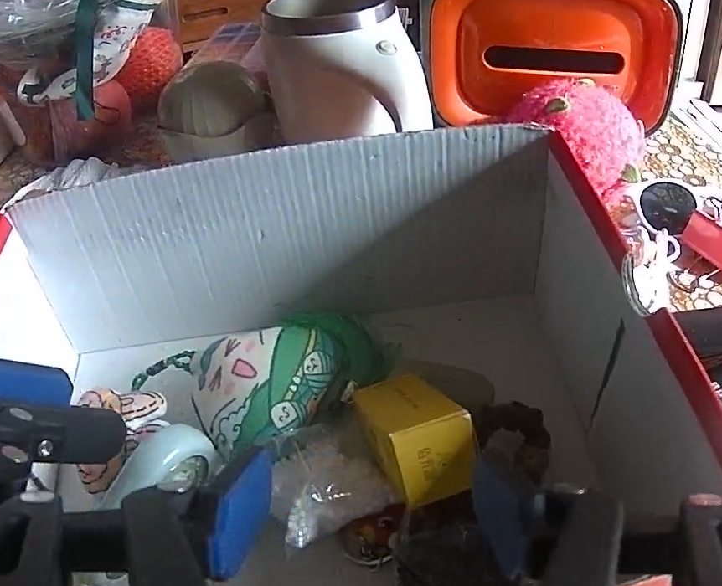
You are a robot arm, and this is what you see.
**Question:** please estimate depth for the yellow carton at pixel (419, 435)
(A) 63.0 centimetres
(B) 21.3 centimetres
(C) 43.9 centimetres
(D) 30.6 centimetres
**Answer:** B

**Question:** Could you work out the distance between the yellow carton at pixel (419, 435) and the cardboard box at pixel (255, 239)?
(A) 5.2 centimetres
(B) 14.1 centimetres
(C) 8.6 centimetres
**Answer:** B

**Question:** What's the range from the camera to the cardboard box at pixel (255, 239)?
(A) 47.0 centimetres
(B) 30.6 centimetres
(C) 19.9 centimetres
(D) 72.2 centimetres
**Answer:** B

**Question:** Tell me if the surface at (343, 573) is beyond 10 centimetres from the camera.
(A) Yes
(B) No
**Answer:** A

